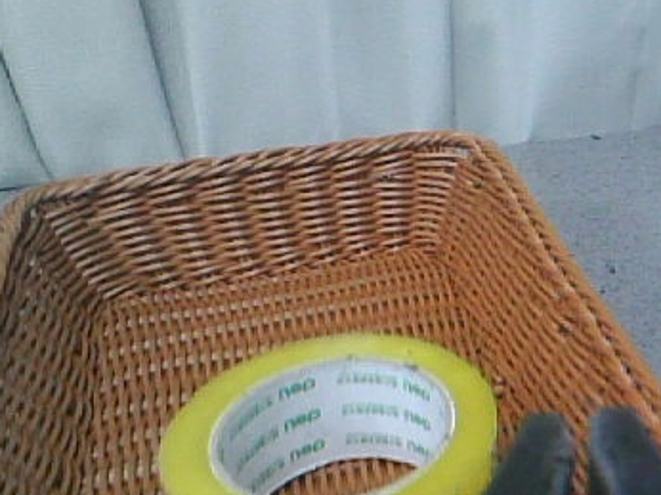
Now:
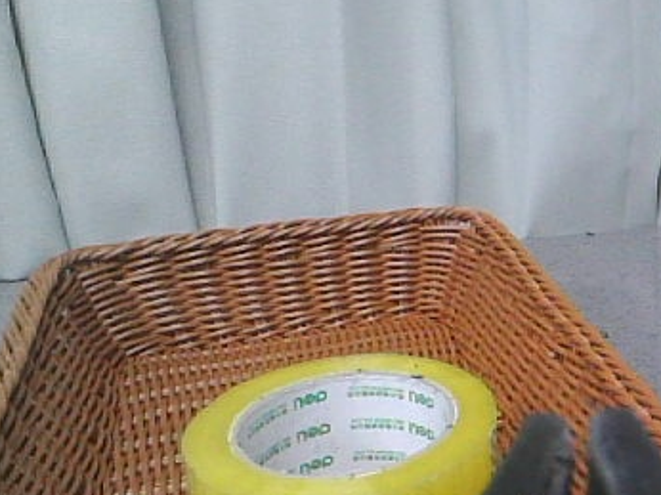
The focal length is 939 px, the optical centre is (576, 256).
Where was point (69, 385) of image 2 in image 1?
[42, 350]
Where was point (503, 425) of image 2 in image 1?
[505, 389]
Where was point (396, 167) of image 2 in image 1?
[387, 68]
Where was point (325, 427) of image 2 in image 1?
[315, 413]
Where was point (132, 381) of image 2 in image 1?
[111, 331]
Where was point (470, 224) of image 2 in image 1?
[468, 153]
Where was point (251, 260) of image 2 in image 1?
[232, 194]
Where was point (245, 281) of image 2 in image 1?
[227, 216]
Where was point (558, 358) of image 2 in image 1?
[563, 332]
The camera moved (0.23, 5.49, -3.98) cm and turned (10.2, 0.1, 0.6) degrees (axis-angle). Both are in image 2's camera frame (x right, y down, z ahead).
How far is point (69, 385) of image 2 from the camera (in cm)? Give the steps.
Match in image 1: (42, 350)
Lens distortion: too large to triangulate
Depth ≈ 42.9 cm
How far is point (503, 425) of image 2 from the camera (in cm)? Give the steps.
Match in image 1: (505, 389)
Lens distortion: small
Corrected for the turn = (505, 389) rotated by (-10.2, -0.1, -0.6) degrees = (503, 567)
Shift in y = 567 − 425 = 142 px
Pixels from centre = 567 − 256 = 311 px
Depth = (focal length × move down − pixels from centre × move ahead) ÷ shift = (939 × 5.49 − 311 × (-3.98)) ÷ 142 = (5155.11 − (-1237.78)) ÷ 142 = 6392.89 ÷ 142 = 45.0 cm
